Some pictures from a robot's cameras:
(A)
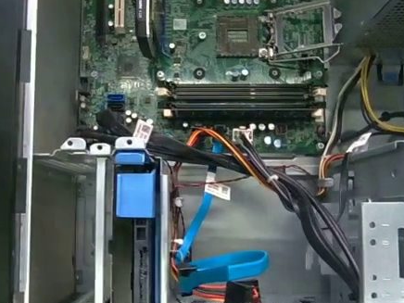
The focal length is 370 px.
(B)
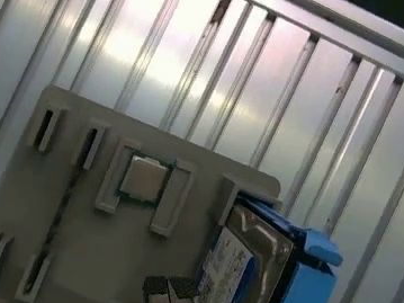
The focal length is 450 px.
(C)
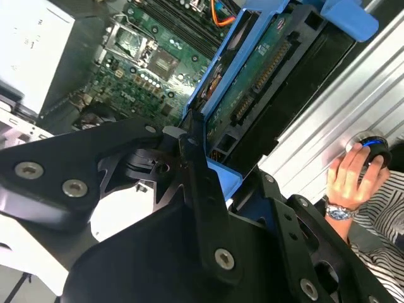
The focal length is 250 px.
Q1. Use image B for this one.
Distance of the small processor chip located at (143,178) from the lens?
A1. 34.8 cm.

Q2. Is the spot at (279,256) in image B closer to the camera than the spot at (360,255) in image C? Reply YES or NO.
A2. YES.

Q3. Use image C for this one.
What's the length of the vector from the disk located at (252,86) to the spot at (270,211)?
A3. 5.8 cm.

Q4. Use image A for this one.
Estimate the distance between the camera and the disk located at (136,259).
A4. 21.9 cm.

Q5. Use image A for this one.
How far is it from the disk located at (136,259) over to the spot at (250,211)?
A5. 18.1 cm.

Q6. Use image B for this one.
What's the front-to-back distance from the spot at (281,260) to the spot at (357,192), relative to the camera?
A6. 16.6 cm.

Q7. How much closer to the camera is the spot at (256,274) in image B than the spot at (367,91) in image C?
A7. 20.4 cm.

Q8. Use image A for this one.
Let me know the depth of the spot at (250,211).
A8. 37.7 cm.

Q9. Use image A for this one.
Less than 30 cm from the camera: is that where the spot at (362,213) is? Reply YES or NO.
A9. YES.

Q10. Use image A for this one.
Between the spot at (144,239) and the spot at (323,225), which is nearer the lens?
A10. The spot at (144,239).

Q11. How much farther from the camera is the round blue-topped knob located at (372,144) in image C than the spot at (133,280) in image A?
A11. 24.9 cm.

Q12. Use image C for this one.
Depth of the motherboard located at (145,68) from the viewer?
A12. 42.0 cm.

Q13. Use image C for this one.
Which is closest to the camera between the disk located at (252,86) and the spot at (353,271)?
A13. The spot at (353,271).

